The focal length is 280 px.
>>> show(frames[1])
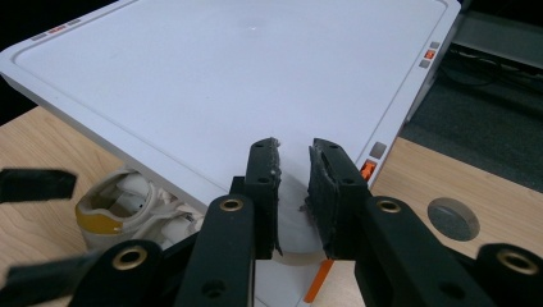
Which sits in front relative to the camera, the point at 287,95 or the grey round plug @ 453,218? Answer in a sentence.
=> The point at 287,95 is closer.
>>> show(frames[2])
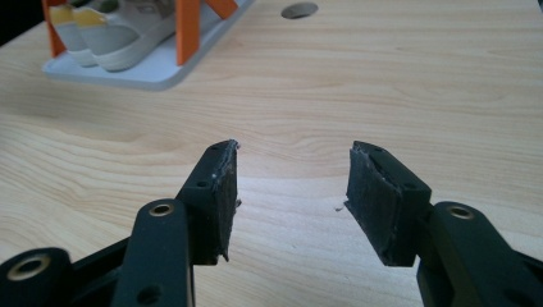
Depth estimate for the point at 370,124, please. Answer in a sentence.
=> I'd estimate 212 millimetres.
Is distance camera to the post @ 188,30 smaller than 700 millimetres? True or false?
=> True
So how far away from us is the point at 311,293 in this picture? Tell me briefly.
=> Depth: 145 millimetres.
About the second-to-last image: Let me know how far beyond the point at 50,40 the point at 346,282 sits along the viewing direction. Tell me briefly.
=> Around 50 millimetres deeper.
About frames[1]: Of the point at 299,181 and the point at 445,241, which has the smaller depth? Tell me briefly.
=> Going with the point at 299,181.
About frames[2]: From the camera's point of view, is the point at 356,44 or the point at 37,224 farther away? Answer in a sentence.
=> That's the point at 356,44.
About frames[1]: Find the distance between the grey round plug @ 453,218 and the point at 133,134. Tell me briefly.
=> Roughly 308 millimetres in a straight line.
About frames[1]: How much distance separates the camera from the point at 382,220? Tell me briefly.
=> Roughly 65 millimetres from the viewpoint.
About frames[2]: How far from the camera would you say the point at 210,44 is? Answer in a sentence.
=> The camera is 340 millimetres from the point at 210,44.
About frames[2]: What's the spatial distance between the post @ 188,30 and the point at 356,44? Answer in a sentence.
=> The distance is about 181 millimetres.
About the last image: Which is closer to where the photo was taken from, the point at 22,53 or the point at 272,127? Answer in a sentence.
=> That's the point at 272,127.
